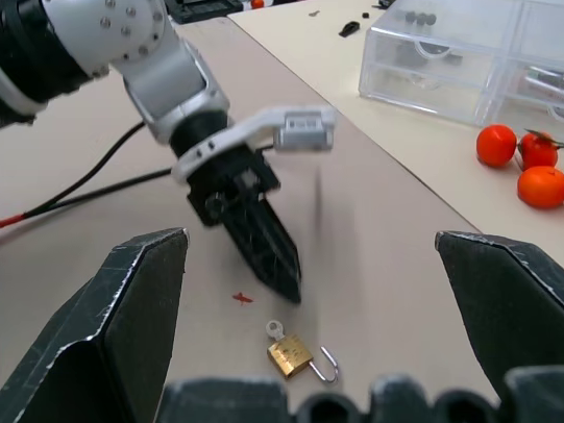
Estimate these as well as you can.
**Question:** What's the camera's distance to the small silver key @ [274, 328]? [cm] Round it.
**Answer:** 29

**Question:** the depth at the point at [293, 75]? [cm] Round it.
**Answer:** 57

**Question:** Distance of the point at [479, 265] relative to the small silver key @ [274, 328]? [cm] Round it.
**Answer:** 22

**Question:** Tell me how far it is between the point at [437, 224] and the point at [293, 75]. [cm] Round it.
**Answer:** 31

